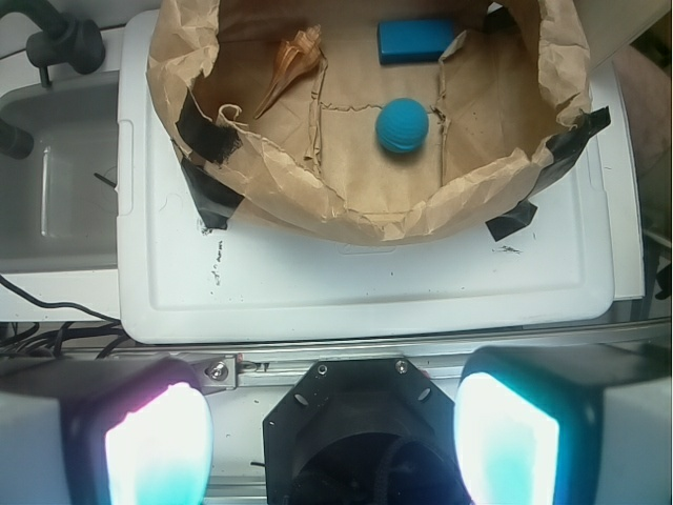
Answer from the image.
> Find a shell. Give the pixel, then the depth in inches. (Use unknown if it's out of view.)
(289, 65), 10.5 in
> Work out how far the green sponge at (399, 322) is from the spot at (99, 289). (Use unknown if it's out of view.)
unknown
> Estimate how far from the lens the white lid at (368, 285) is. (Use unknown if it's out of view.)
About 11.1 in.
